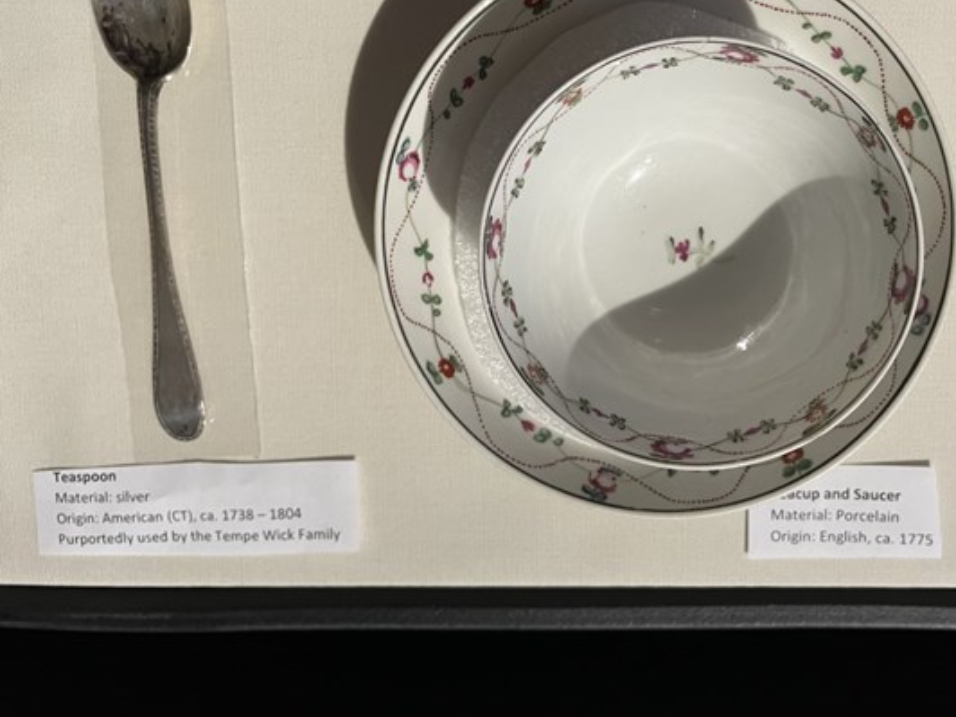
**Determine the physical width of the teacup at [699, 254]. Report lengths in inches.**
Around 3.6 in.

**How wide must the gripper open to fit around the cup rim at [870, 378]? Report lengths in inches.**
Around 3.5 in.

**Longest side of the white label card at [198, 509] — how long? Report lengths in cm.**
Around 7.4 cm.

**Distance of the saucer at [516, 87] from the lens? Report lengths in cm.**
Around 33.6 cm.

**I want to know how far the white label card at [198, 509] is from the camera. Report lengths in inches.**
Around 14.6 in.

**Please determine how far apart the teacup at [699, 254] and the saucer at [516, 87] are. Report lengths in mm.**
Around 56 mm.

